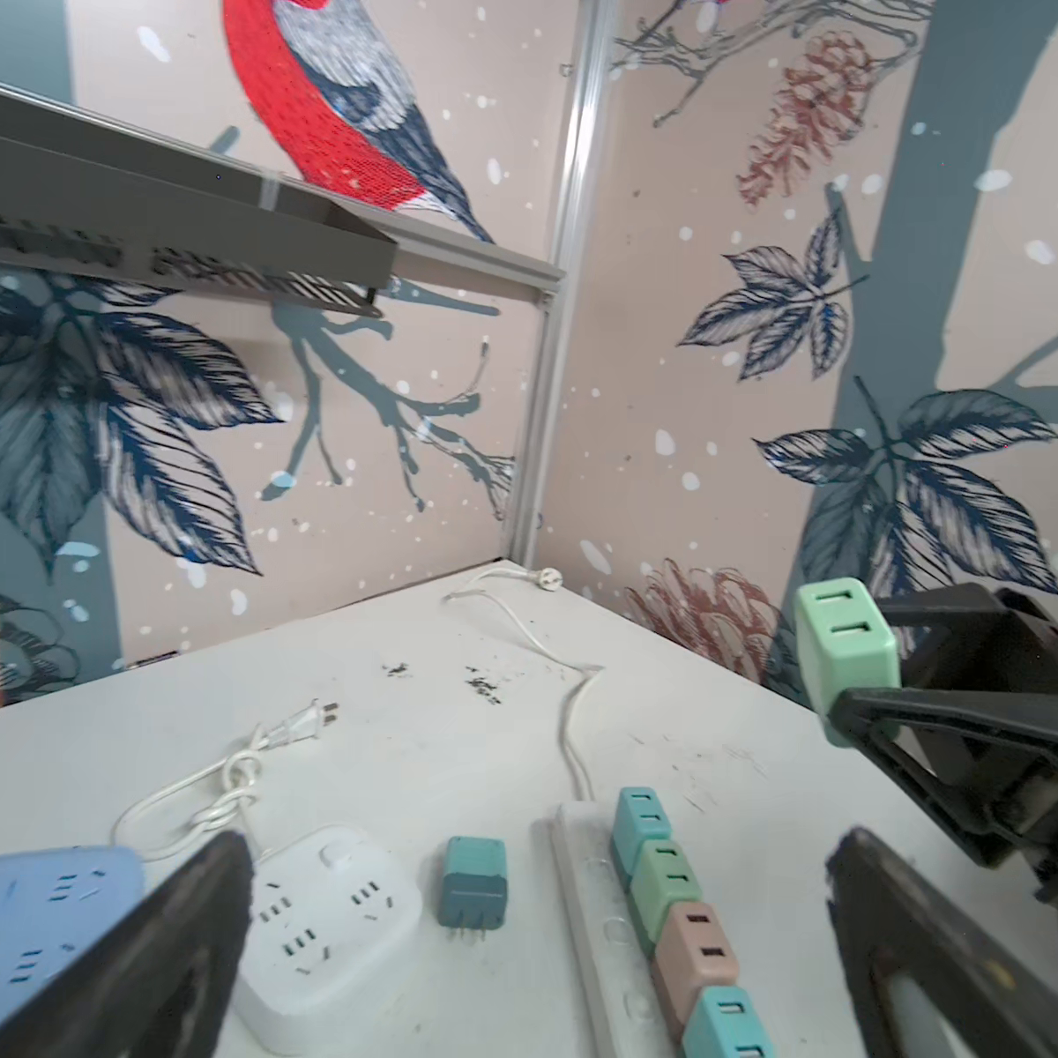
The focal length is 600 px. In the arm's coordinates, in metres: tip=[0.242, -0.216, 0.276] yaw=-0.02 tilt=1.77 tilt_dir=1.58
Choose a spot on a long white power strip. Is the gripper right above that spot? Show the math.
Long white power strip: at (622, 997)
Spot straight below the gripper: below the image
Gap right in the image ≈ 0.083 m
Gap up in the image ≈ 0.167 m
Image right, in the arm's axes = (cos(yaw), sin(yaw)) = (cos(-0.02), sin(-0.02)) = (1.000, -0.020)
Image up, in the arm's axes = (-sin(yaw), cos(yaw)) = (0.020, 1.000)
Move = gap right × image right + gap up × image up = 0.083 × (1.000, -0.020) + 0.167 × (0.020, 1.000) = (0.086, 0.165) m
New position = tip + move = (0.242, -0.216) + (0.086, 0.165) = (0.328, -0.051) m
Length of the move = √(0.086² + 0.165²) = 0.186 m
Lined up (within 0.02 m)? 0.186 ≥ 0.02, so no
